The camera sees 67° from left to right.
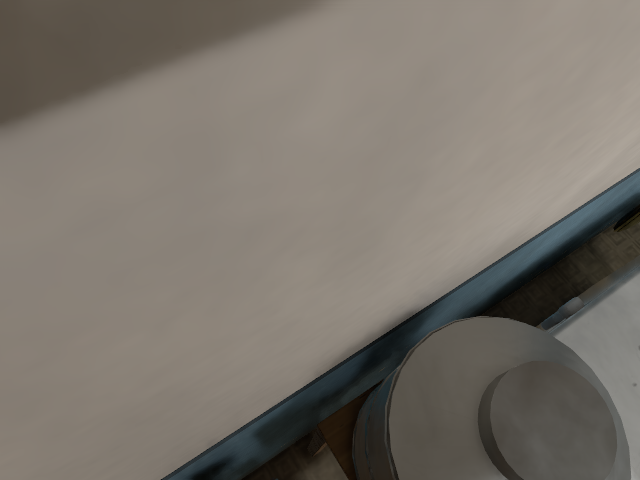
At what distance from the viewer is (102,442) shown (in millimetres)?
352

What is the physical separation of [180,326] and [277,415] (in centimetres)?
59.4

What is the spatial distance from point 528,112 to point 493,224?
0.825 feet

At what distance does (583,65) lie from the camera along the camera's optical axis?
0.292 meters

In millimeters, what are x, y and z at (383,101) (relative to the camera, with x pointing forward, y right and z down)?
(194, 25, -55)

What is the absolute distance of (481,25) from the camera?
0.622 feet

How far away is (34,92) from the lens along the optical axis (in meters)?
0.106

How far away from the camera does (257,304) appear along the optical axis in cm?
30.3

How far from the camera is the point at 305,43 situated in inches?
5.60

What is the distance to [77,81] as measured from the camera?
0.110 metres

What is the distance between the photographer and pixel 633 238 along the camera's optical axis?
214.0cm

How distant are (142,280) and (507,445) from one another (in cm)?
47.0

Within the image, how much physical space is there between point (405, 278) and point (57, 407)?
13.34 inches

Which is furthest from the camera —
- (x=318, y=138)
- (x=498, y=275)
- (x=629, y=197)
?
(x=629, y=197)

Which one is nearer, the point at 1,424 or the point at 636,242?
the point at 1,424

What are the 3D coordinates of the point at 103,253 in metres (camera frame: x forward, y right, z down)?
(0.168, -0.075, 0.005)

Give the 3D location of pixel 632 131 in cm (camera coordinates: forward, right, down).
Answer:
(56.9, 36.6, -12.7)

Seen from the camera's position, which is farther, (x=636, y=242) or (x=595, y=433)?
(x=636, y=242)

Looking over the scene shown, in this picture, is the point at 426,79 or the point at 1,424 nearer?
the point at 426,79

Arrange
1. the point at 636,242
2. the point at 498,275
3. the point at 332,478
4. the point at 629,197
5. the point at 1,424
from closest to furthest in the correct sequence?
the point at 1,424 → the point at 498,275 → the point at 629,197 → the point at 332,478 → the point at 636,242

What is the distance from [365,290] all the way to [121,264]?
288 mm

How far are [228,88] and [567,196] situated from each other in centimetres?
66.9

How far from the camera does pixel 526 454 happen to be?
0.518m
